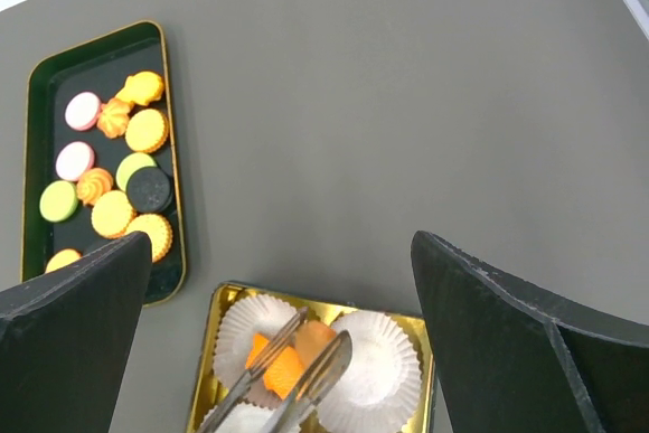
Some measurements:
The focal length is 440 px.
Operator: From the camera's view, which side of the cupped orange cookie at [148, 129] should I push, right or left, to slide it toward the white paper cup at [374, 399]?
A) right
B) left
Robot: B
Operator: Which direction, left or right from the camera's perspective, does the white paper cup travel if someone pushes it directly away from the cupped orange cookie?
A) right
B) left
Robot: A
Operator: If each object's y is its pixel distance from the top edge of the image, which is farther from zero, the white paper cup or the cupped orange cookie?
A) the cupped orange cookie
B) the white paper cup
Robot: B
